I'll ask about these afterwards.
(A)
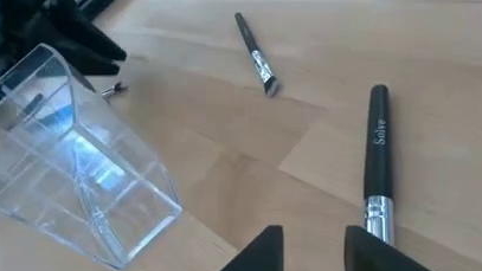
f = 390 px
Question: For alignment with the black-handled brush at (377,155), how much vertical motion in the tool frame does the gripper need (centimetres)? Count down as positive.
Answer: -0.6

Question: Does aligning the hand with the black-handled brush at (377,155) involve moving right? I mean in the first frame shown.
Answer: Yes

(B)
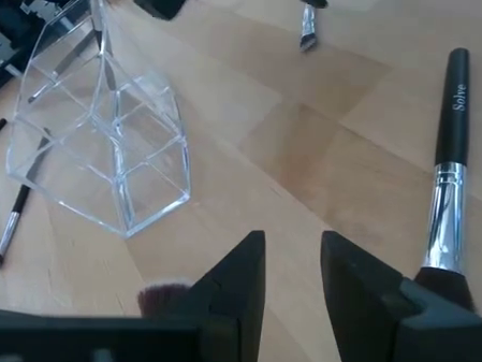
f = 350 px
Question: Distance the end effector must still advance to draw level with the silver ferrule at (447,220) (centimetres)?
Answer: 2.9

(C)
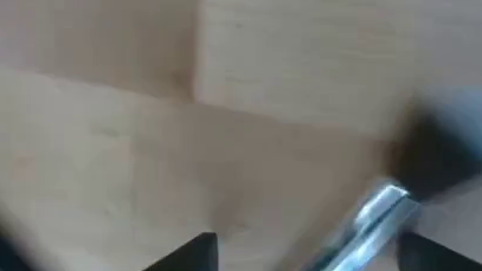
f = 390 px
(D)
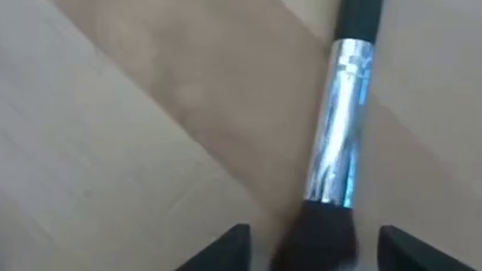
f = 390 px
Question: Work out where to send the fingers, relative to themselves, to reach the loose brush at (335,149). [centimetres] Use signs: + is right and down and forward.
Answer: [0.5, -2.7, 0.9]

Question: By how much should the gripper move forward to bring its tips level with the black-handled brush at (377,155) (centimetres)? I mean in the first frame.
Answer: 7.4

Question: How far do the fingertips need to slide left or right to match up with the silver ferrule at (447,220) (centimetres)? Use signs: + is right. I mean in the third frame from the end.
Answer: 6.2

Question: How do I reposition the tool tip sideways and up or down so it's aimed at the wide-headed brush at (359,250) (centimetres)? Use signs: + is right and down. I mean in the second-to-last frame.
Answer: [1.1, -0.1]

